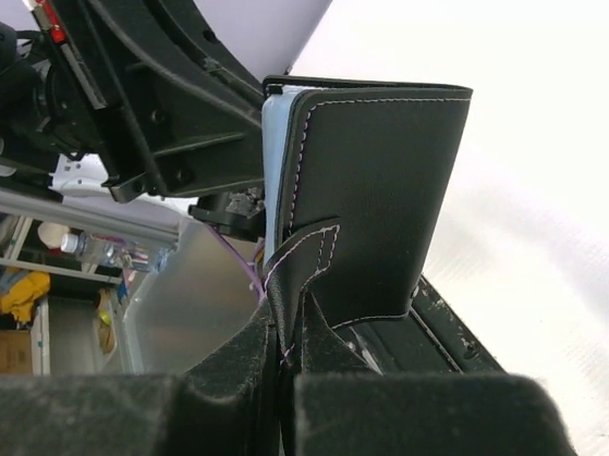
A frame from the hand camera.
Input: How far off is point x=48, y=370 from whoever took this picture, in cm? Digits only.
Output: 199.3
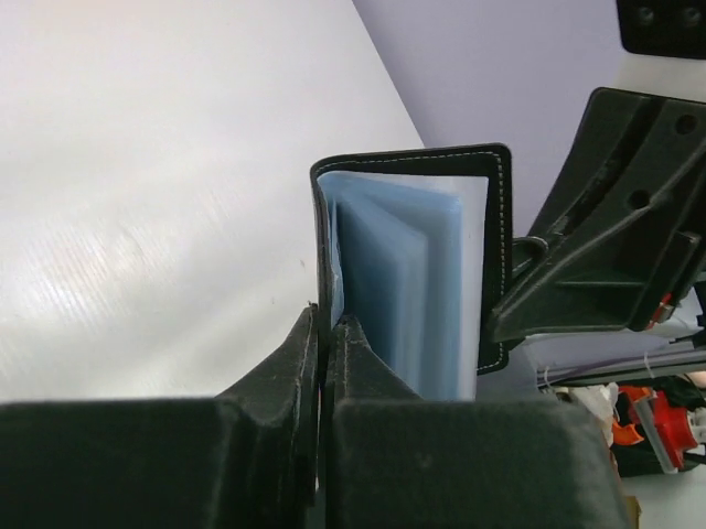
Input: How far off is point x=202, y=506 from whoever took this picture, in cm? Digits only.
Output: 3.2
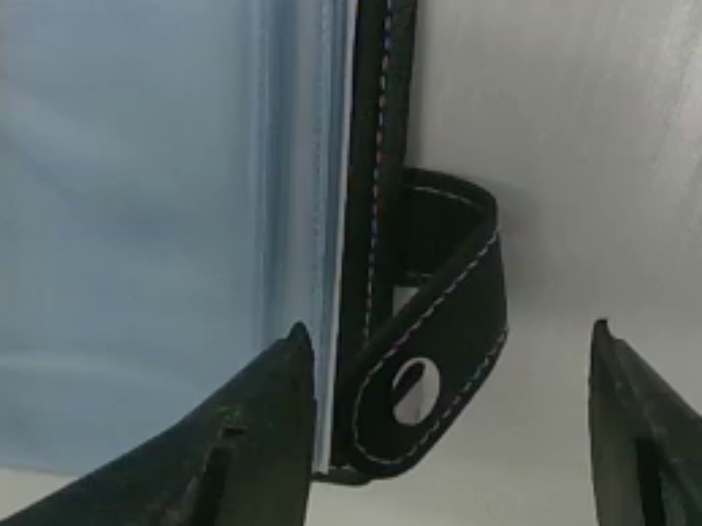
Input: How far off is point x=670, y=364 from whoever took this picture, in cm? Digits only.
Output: 17.9
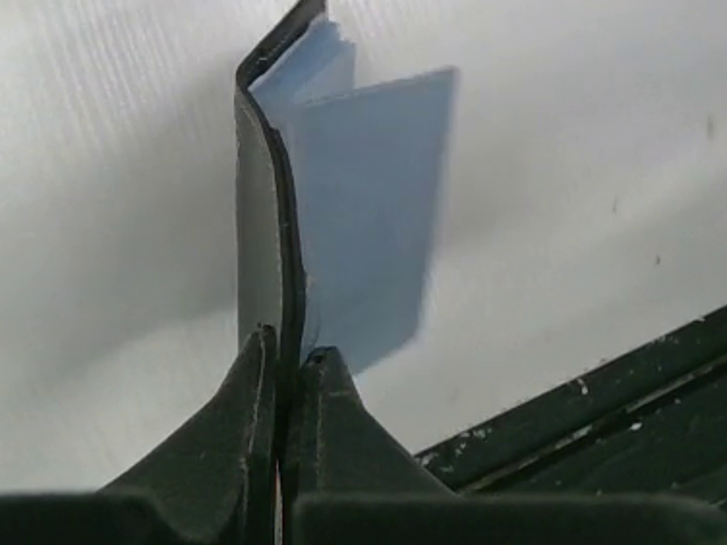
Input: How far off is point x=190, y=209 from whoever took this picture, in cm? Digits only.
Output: 27.9
